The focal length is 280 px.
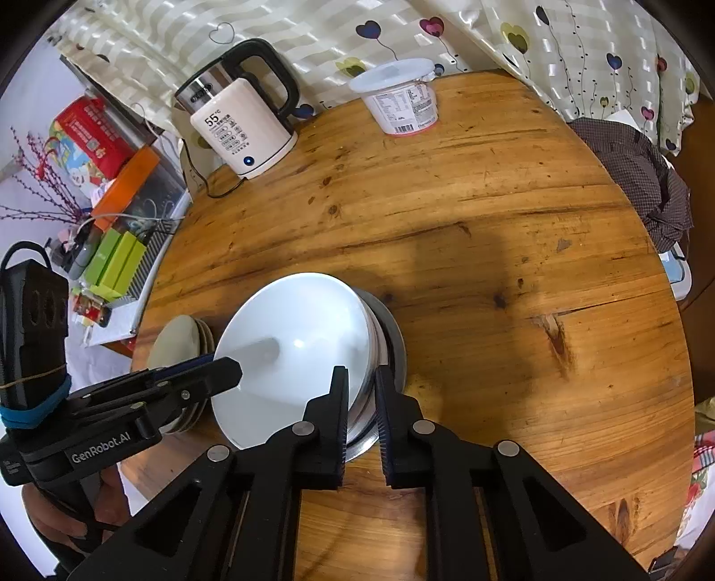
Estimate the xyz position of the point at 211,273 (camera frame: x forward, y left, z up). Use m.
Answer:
(0.364, 0.215, 0.044)

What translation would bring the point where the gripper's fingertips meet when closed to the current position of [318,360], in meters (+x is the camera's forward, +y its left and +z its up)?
(0.051, 0.027, -0.001)

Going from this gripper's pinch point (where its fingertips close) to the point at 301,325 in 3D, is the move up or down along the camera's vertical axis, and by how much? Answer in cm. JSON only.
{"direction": "up", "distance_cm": 2.2}

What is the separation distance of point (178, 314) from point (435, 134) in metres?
0.45

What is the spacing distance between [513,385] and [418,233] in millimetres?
152

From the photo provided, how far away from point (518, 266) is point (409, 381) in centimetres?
12.2

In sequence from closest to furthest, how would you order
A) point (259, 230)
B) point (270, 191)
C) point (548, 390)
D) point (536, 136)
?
point (548, 390), point (536, 136), point (259, 230), point (270, 191)

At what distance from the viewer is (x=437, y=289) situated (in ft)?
0.68

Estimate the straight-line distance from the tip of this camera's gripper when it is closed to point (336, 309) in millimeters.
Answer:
50

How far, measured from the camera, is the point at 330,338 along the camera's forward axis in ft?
0.58

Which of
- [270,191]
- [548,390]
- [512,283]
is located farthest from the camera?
[270,191]

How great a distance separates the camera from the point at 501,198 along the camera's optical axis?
0.712 feet

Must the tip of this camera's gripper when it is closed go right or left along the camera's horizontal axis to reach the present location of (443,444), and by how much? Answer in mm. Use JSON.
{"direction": "right", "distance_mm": 25}

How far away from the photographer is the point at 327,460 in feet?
0.23

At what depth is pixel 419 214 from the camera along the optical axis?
0.25 m

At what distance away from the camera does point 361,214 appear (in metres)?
0.28

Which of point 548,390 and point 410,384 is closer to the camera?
point 548,390

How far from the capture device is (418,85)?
24.6 cm

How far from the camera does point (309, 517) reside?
0.542 feet

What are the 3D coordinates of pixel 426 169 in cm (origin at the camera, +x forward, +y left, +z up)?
(27.3, -7.7, 14.9)

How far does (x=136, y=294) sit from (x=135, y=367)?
206 mm

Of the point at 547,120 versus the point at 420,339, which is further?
the point at 547,120

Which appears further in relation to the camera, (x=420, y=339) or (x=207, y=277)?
(x=207, y=277)

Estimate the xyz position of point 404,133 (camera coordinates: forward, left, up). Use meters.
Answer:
(0.315, -0.064, 0.228)

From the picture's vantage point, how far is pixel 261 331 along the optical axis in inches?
7.16

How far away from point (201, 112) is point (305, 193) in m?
0.26

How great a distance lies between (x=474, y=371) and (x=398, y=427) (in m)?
0.11
